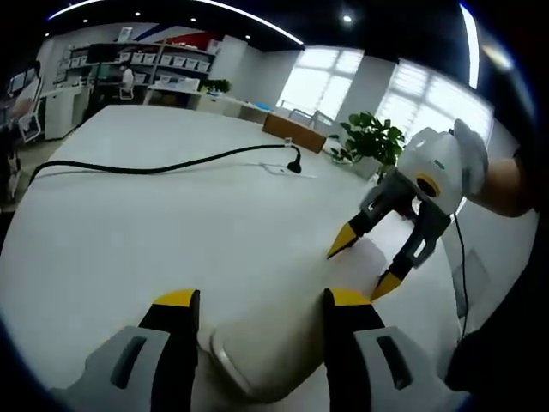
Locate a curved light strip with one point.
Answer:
(283, 33)

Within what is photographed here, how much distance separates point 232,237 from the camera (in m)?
0.181

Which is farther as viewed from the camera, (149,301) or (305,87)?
(305,87)

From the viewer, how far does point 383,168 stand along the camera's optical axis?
0.854 m

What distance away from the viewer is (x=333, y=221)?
0.300m

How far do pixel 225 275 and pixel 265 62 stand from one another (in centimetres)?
554.3

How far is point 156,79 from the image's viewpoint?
3.085 meters

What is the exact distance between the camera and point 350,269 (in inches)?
7.93

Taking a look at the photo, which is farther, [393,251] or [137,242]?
[393,251]

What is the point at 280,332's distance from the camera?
113 mm

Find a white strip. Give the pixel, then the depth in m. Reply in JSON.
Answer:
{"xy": [302, 176], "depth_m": 0.430}

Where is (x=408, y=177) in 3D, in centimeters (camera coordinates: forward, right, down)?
(12.4, 12.4, -2.7)

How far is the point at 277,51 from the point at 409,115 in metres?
3.828

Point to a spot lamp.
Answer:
(346,18)

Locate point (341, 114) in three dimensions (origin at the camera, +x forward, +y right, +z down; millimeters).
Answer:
(2520, 1198, -1524)

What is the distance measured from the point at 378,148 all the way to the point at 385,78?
2.297 meters

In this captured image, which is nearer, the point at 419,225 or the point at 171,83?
the point at 419,225

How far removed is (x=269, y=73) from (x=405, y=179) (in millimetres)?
4990

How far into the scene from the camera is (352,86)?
2252 millimetres

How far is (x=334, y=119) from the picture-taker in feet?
8.675
